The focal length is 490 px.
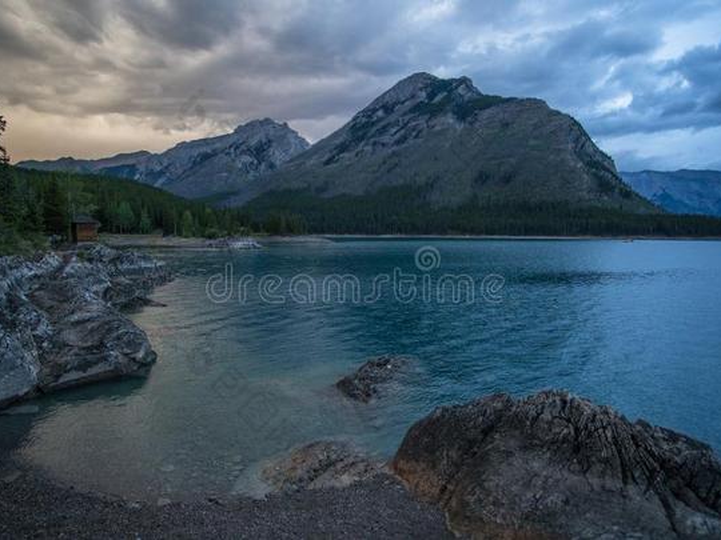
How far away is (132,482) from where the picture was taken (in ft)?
67.1

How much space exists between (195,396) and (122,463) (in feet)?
29.4

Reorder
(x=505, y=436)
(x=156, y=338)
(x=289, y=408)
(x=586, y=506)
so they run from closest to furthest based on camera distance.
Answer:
(x=586, y=506), (x=505, y=436), (x=289, y=408), (x=156, y=338)

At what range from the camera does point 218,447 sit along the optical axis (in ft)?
78.4

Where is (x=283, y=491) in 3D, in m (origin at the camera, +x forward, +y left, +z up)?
(19.67, 3.07, -8.87)

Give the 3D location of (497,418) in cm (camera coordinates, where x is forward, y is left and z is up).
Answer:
(1990, -551, -598)

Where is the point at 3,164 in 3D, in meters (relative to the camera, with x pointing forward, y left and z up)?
(77.42, 56.45, 16.63)

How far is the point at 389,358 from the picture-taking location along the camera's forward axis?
37484 mm

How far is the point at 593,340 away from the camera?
1904 inches

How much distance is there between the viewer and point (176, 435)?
25.2 metres

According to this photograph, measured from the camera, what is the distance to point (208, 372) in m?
35.9

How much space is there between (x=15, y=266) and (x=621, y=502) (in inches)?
1926

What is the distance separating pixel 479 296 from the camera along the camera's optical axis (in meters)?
73.8

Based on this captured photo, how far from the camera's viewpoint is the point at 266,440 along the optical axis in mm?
24707

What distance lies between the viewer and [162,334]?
47.3 meters

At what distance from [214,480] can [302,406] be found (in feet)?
30.4

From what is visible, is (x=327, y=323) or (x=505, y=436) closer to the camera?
(x=505, y=436)

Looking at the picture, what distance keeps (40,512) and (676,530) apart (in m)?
20.5

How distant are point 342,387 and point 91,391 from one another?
635 inches

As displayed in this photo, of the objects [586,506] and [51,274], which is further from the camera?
[51,274]

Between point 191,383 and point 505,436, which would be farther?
point 191,383

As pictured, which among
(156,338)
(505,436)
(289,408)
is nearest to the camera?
(505,436)

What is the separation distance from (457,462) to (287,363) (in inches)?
851
